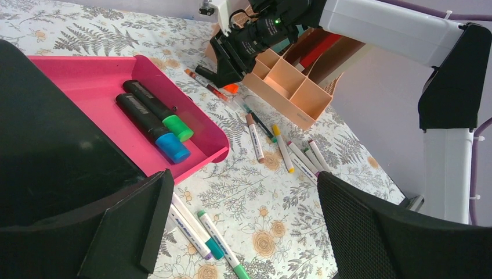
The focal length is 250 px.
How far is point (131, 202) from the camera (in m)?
0.096
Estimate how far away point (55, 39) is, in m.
0.439
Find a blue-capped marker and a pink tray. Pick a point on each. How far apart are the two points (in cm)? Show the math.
Blue-capped marker: pixel (145, 121), depth ≈ 27.6 cm
Pink tray: pixel (89, 78), depth ≈ 27.7 cm
Offset across the image ≈ 8.1 cm
Depth offset = 27.7 - 27.6 = 0.1 cm
Distance = sqrt(offset across the image^2 + depth offset^2) = sqrt(8.1^2 + 0.1^2) = 8.1 cm
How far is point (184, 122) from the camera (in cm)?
31.6
